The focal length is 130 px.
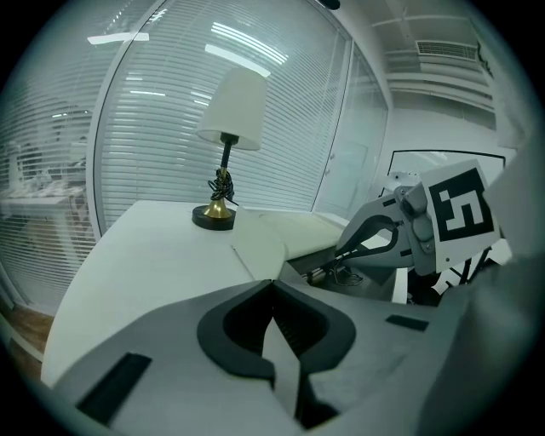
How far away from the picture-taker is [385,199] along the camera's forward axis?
0.444ft

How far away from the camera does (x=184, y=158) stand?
0.379 m

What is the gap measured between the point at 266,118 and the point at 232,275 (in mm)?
589

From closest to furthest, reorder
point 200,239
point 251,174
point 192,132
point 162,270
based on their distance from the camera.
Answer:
point 162,270 → point 200,239 → point 192,132 → point 251,174

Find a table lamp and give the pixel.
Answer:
[228,135]

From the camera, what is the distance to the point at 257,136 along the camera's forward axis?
0.262 meters

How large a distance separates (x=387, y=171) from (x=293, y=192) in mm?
1363

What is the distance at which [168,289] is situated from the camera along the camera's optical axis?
127mm

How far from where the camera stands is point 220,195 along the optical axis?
316mm

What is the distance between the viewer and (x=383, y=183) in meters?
1.202

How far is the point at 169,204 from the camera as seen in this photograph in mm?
372

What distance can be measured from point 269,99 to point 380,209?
60.2 cm

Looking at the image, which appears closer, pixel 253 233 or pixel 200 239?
pixel 253 233

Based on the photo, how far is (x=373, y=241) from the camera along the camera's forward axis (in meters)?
0.570

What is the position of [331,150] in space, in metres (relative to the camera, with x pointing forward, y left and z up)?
(0.729, -0.378, 0.435)

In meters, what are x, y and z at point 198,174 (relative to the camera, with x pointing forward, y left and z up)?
(0.428, 0.276, 0.163)

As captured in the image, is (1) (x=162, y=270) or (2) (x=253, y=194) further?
(2) (x=253, y=194)

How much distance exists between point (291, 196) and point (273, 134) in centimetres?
33.8
